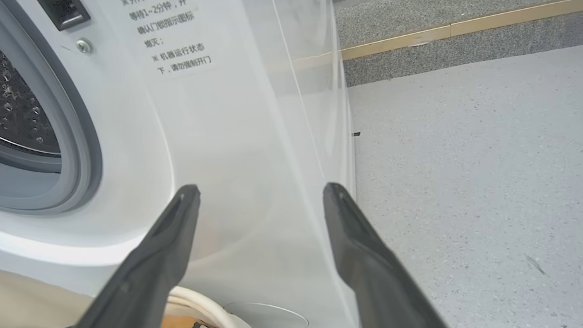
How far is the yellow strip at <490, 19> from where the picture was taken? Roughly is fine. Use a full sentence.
The yellow strip at <490, 19> has a depth from the camera of 32 inches.

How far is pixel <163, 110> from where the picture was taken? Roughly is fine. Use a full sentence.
Pixel <163, 110> has a depth from the camera of 7 inches.

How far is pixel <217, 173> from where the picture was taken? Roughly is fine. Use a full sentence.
Pixel <217, 173> has a depth from the camera of 9 inches.

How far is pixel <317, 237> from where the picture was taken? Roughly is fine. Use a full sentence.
Pixel <317, 237> has a depth from the camera of 11 inches.

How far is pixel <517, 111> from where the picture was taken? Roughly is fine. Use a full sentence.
Pixel <517, 111> has a depth from the camera of 29 inches.

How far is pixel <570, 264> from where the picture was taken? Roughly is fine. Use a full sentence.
Pixel <570, 264> has a depth from the camera of 19 inches.

